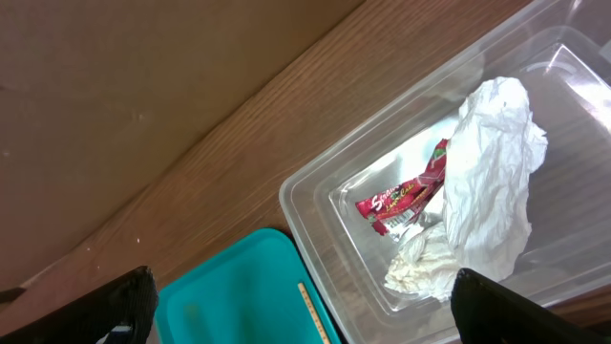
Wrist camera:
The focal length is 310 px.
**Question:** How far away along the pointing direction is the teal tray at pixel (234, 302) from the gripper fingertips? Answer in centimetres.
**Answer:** 26.2 centimetres

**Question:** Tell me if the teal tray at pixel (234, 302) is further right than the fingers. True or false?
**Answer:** False

